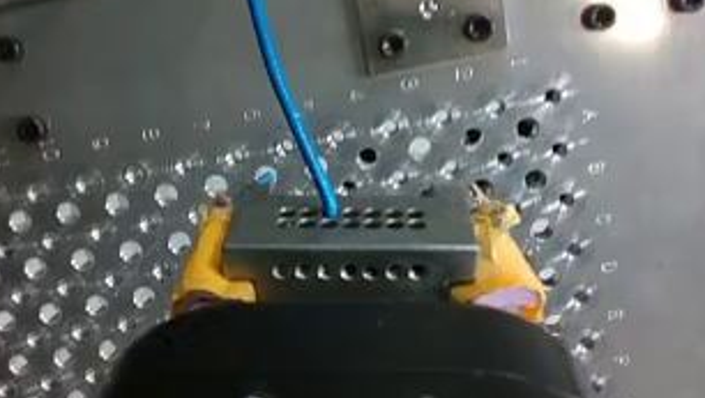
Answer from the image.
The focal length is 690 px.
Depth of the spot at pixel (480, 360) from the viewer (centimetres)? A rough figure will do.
8 centimetres or so.

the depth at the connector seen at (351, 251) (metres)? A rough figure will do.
The connector seen at (351, 251) sits about 0.12 metres away.

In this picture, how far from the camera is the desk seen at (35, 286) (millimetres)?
The camera is 284 millimetres from the desk seen at (35, 286).

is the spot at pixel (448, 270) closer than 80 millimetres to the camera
no

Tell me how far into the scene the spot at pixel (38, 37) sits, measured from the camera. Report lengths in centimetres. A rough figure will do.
I'd say 26 centimetres.

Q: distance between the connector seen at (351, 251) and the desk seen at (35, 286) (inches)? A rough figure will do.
I'd say 8 inches.

